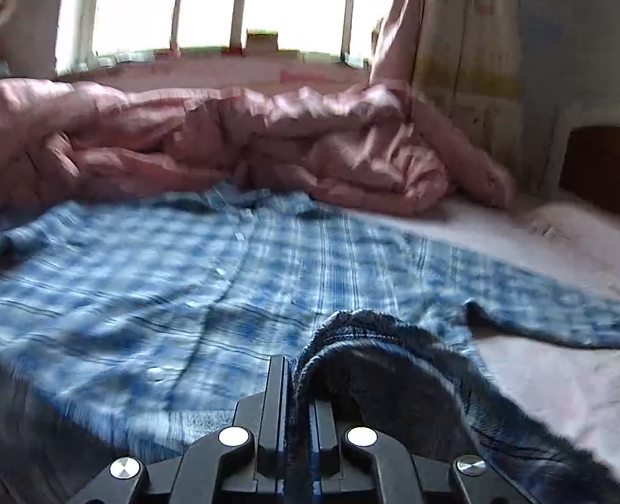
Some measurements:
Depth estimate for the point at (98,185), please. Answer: approx. 57.8 centimeters
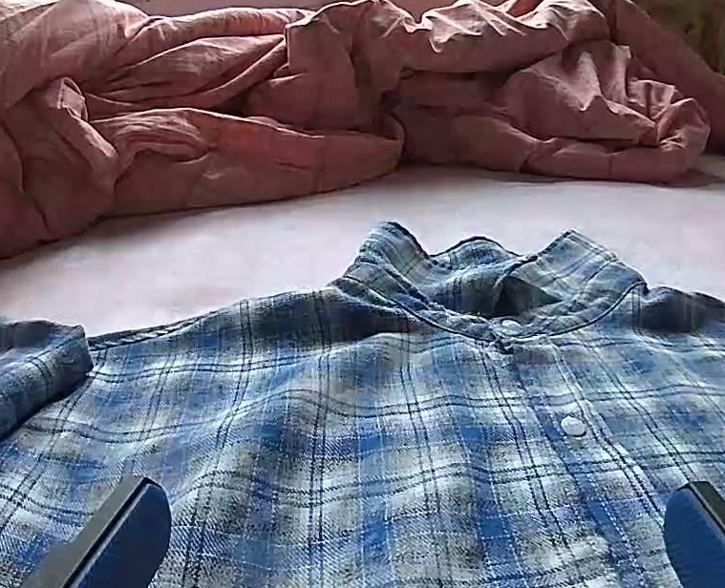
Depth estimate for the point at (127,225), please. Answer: approx. 52.4 centimeters
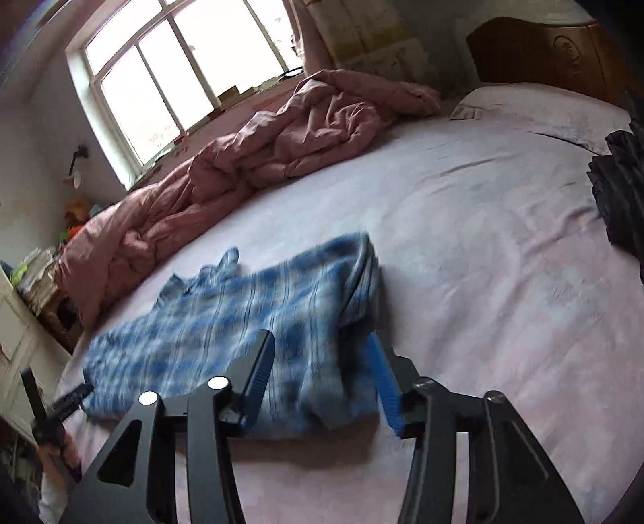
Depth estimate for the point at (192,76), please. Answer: approx. 97.6 centimeters
